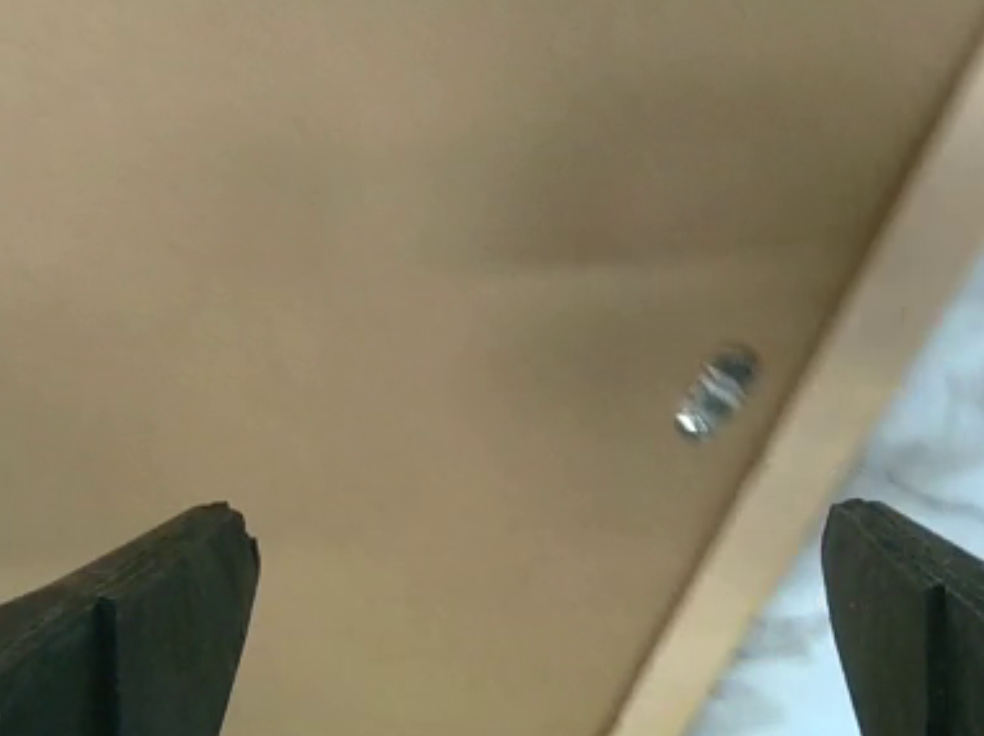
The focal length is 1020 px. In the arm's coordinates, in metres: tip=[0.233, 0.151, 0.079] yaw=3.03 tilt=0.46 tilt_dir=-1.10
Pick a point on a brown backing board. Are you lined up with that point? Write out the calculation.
Brown backing board: at (316, 151)
Spot straight below the gripper: (633, 340)
Gap right in the picture: about -0.064 m
Gap up in the picture: about 0.035 m
Picture right, in the arm's axes = (cos(yaw), sin(yaw)) = (cos(3.03), sin(3.03)) = (-0.994, 0.111)
Picture up, in the arm's axes = (-sin(yaw), cos(yaw)) = (-0.111, -0.994)
Move = gap right * picture right + gap up * picture up = -0.064 * (-0.994, 0.111) + 0.035 * (-0.111, -0.994) = (0.060, -0.042) m
New position = tip + move = (0.233, 0.151) + (0.060, -0.042) = (0.293, 0.109) m
Distance to move = sqrt(0.060^2 + (-0.042)^2) = 0.073 m
Lined up (within 0.02 m)? 0.073 >= 0.02, so no
